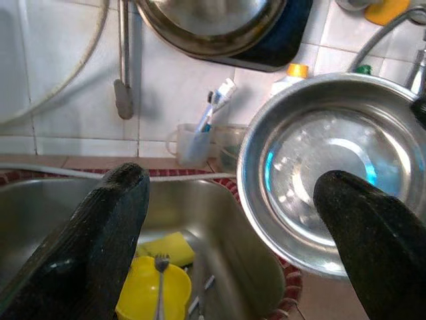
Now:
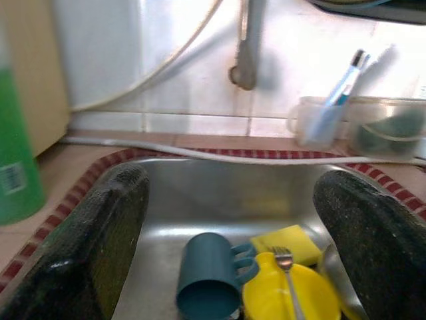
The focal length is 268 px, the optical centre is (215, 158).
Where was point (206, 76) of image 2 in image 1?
[95, 105]
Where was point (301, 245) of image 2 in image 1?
[179, 248]
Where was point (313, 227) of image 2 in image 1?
[194, 232]
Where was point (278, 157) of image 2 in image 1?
[158, 174]
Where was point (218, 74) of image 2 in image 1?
[107, 104]
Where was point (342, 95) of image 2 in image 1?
[206, 124]
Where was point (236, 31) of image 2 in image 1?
[118, 69]
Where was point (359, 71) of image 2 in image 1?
[213, 106]
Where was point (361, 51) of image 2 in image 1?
[212, 92]
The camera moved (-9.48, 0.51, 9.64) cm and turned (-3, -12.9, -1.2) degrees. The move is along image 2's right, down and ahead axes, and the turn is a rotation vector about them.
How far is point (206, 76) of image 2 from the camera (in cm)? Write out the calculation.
Same point in image 1: (95, 105)
Lens distortion: small
Without the rotation = (95, 105) rotated by (3, 12.9, 1.2) degrees = (162, 93)
Shift in x = 162 - 206 = -44 px
Pixels from centre = 162 - 215 = -53 px
Depth = (focal length * move right - pixels from centre * move ahead) / shift = (268 * (-9.48) - (-53) * 9.64) / (-44) = (-2540.64 - (-510.92)) / (-44) = -2029.72 / (-44) = 46.1 cm
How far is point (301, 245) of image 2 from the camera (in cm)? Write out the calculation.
Same point in image 1: (179, 248)
Lens distortion: small
Without the rotation = (179, 248) rotated by (3, 12.9, 1.2) degrees = (238, 232)
Shift in x = 238 - 301 = -63 px
Pixels from centre = 238 - 215 = 23 px
Depth = (focal length * move right - pixels from centre * move ahead) / shift = (268 * (-9.48) - 23 * 9.64) / (-63) = (-2540.64 - 221.72) / (-63) = -2762.36 / (-63) = 43.8 cm
